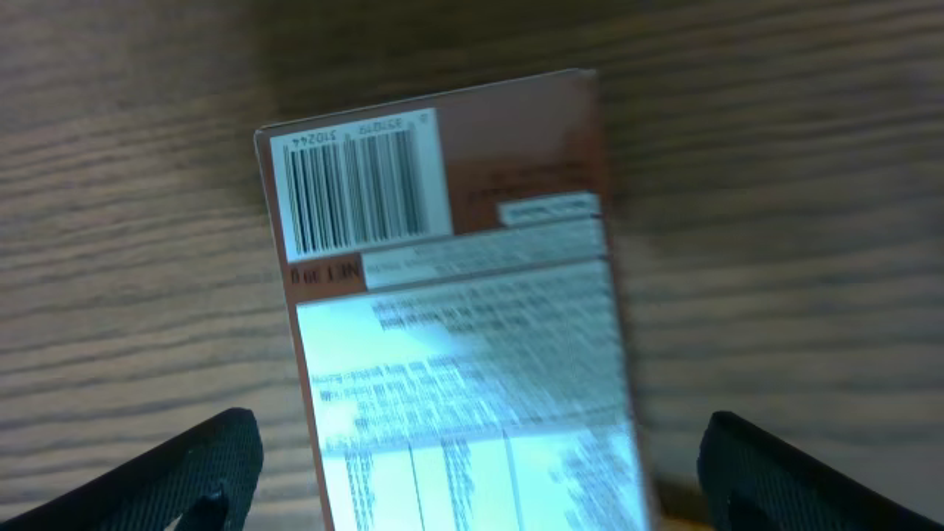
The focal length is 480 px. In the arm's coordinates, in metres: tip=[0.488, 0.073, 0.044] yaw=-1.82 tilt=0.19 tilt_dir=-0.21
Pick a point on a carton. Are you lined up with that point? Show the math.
Carton: at (441, 280)
Spot straight below the gripper: (471, 412)
Gap right in the picture: about -0.007 m
Gap up in the picture: about 0.027 m
Picture right, in the arm's axes = (cos(yaw), sin(yaw)) = (cos(-1.82), sin(-1.82)) = (-0.247, -0.969)
Picture up, in the arm's axes = (-sin(yaw), cos(yaw)) = (0.969, -0.247)
Move = gap right * picture right + gap up * picture up = -0.007 * (-0.247, -0.969) + 0.027 * (0.969, -0.247) = (0.028, 0.000) m
Goal = tip + move = (0.488, 0.073) + (0.028, 0.000) = (0.516, 0.073) m
Length of the move = sqrt(0.028^2 + 0.000^2) = 0.028 m
Lined up (within 0.02 m)? 0.028 >= 0.02, so no
